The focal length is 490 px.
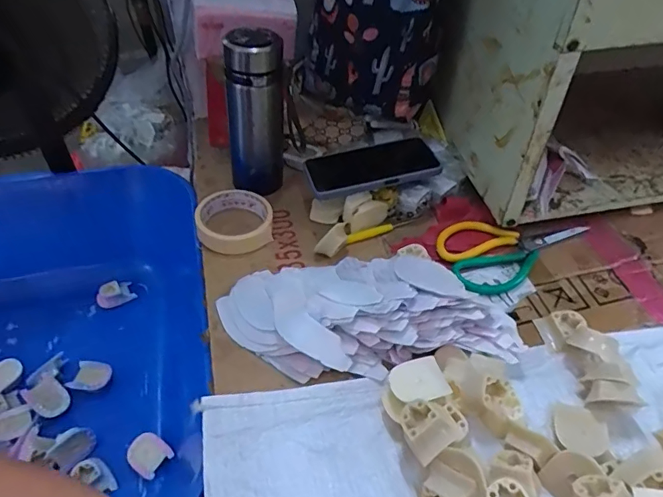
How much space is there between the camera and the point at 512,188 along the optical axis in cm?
53.2

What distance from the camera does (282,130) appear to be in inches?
25.76

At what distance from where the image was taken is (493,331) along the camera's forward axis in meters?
0.457

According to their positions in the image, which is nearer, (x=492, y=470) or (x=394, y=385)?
(x=492, y=470)

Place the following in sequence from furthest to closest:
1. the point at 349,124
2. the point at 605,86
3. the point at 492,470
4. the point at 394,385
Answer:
the point at 605,86 > the point at 349,124 > the point at 394,385 > the point at 492,470

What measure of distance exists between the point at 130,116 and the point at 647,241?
1.169 m

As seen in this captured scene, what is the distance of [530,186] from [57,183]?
713 mm

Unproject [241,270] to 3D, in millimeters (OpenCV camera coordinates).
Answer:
(-106, 26, 573)

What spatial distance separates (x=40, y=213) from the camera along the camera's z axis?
80.6 centimetres

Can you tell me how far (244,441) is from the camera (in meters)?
0.424

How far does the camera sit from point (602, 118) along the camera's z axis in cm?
82.8

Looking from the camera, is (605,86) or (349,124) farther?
(605,86)

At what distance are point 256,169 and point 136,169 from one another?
256mm

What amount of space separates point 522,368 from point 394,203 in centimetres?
24.9

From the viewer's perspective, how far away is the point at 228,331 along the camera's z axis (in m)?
0.503

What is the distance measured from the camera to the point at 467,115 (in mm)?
625

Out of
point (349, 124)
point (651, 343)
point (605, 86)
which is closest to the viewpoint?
point (651, 343)

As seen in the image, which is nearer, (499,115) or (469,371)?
(469,371)

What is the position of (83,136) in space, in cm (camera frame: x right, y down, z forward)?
(-66.3, -29.8, 129.7)

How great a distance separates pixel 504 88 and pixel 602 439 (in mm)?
352

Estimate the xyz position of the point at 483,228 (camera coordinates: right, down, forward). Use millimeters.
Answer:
(186, -25, 594)

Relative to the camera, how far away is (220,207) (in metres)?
0.623

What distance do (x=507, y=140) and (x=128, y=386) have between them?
63.6 cm
